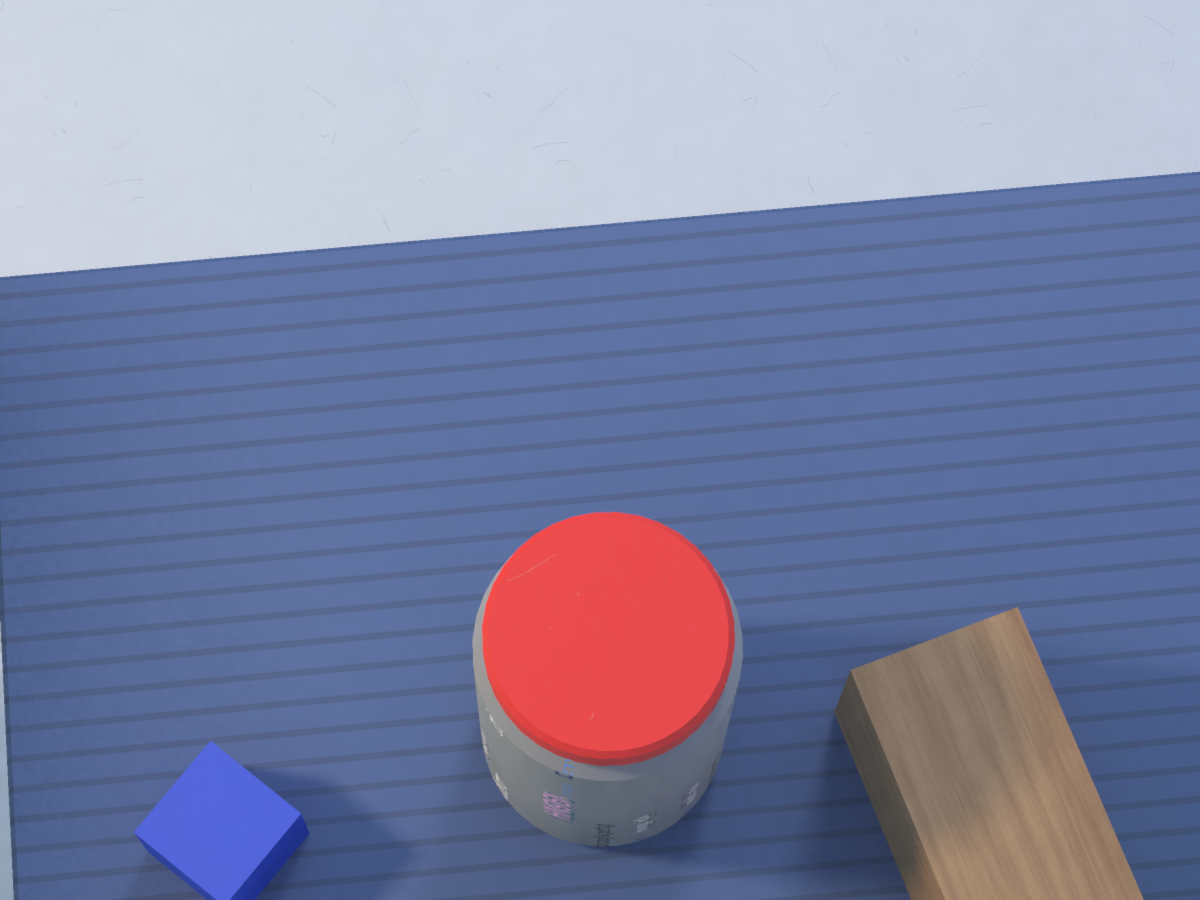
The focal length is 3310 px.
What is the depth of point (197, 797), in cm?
108.5
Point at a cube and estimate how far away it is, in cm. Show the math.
Pixel: (222, 829)
Opposite edges: (183, 879), (262, 782)
Size in the image = √((262 - 183)² + (879 - 782)²) = 125 px
True size ≈ 4.0 cm
Depth = focal length · true size / size in the image = 3310 · 4.0 / 125 = 105.9 cm
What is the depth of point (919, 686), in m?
1.07
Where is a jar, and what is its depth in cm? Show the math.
Pixel: (605, 677)
Opposite edges: (475, 679), (739, 679)
Size in the image = 739 - 475 = 264 px
True size ≈ 8.0 cm
Depth = focal length · true size / size in the image = 3310 · 8.0 / 264 = 100.3 cm
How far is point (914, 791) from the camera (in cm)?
106.1
